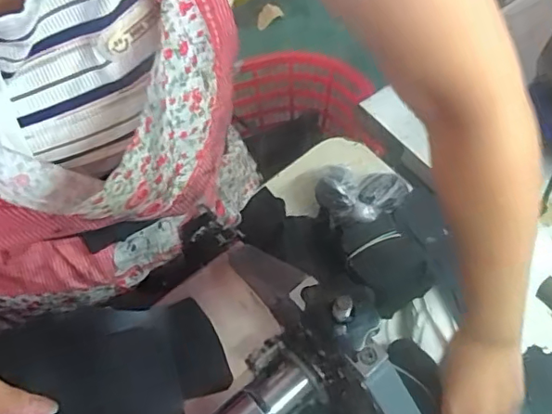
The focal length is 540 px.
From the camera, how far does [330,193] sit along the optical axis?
0.645 metres

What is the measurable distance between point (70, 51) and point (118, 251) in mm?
239

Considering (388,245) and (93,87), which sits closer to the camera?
(93,87)

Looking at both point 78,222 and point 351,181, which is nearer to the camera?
point 78,222

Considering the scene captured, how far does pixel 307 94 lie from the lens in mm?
1425

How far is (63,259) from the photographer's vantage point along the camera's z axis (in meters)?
0.461

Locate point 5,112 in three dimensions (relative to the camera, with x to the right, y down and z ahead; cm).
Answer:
(-13.7, -4.8, 27.2)

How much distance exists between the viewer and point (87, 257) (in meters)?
0.467

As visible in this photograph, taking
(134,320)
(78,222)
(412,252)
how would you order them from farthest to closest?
1. (412,252)
2. (134,320)
3. (78,222)

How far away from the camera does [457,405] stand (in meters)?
0.452

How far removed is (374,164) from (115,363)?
425 millimetres

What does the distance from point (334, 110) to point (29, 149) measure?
1.225 m

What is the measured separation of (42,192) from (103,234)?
0.603 ft

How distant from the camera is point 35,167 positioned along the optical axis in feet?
0.907

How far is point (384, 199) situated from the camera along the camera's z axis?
63.0 cm

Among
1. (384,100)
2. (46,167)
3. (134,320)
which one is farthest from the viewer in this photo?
(384,100)

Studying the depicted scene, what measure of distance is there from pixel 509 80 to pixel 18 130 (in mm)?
284

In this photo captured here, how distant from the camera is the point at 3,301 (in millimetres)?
476

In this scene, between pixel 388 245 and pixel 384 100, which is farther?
pixel 384 100

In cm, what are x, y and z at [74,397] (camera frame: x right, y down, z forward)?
(-14.4, 13.6, 38.9)

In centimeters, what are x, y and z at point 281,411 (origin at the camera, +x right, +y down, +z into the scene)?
(0.4, 14.0, 37.1)

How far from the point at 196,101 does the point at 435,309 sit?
386 mm

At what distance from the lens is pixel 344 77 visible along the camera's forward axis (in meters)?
1.360
